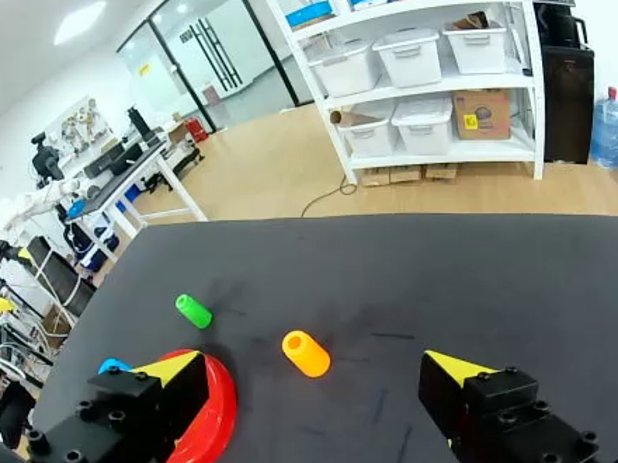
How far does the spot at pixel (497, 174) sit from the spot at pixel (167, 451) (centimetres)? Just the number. 164.9
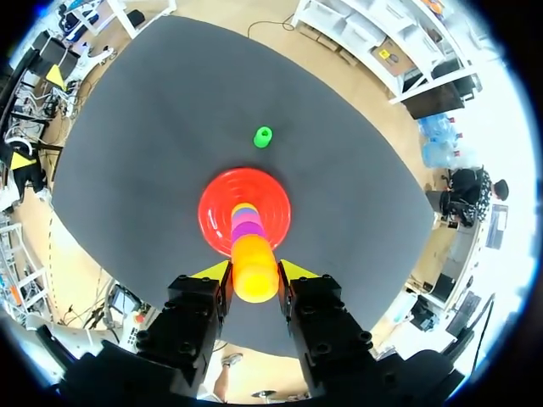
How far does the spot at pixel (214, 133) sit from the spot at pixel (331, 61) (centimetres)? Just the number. 134.2
